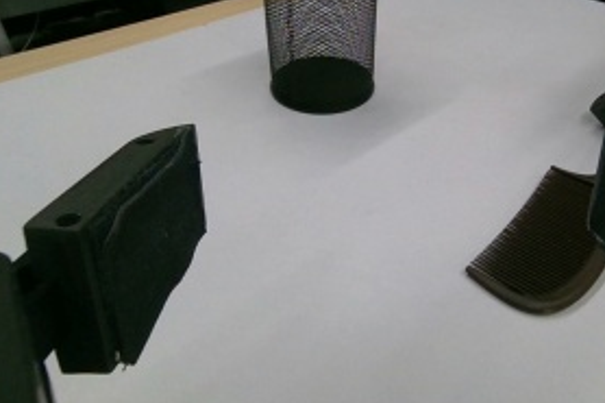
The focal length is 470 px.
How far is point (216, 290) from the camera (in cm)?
23.0
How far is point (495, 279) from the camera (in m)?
0.24
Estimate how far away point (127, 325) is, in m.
0.07
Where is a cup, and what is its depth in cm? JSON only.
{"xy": [325, 42], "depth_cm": 32.1}
